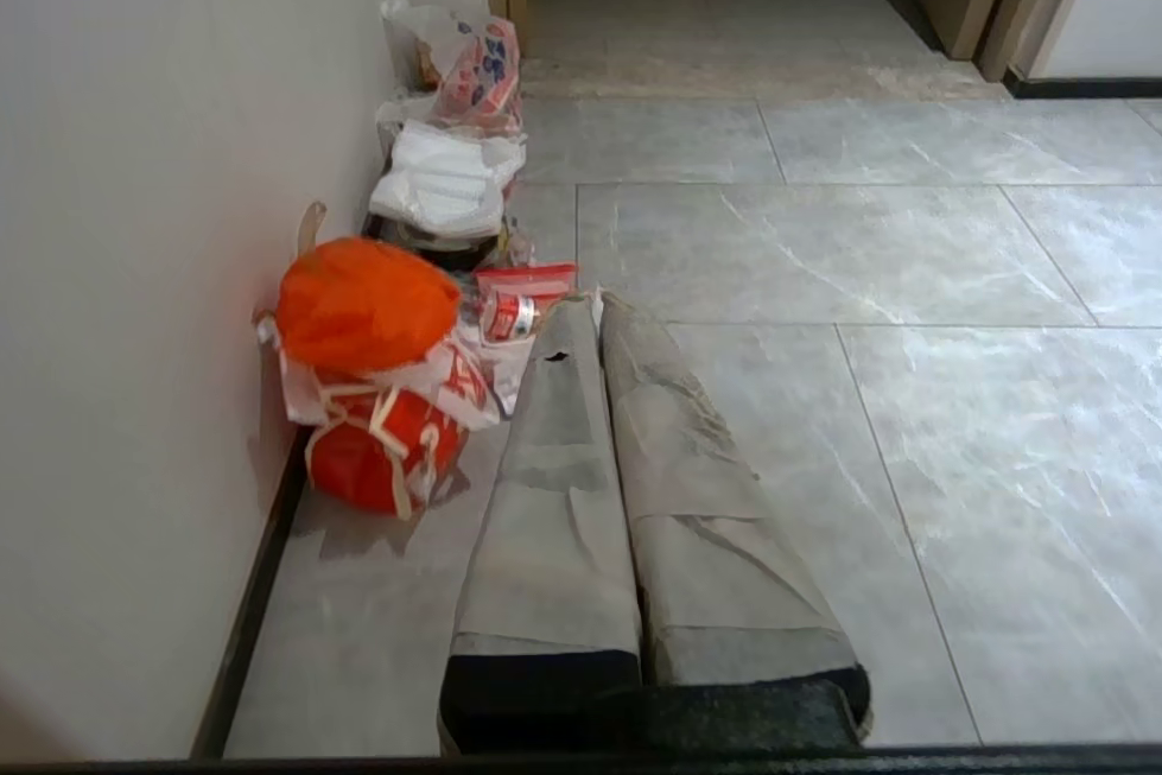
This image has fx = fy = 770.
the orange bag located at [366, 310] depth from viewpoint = 793 millimetres
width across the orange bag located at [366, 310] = 190 millimetres
